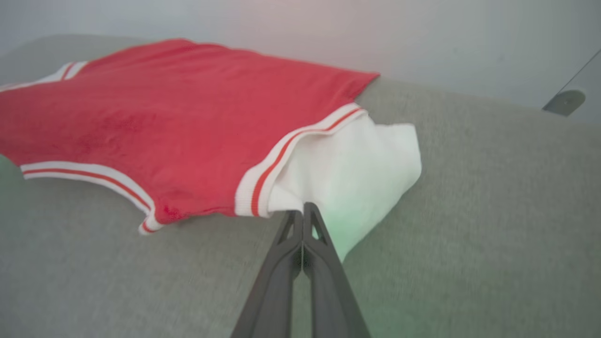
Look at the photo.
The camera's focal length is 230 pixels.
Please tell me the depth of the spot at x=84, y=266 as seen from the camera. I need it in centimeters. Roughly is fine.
16 cm

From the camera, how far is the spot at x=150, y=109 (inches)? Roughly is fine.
8 in

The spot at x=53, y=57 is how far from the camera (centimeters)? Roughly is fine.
35 cm

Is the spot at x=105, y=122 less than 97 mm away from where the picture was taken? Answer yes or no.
no

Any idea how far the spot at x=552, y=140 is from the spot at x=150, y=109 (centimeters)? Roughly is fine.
37 cm

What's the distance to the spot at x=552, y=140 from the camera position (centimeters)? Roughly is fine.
21 cm

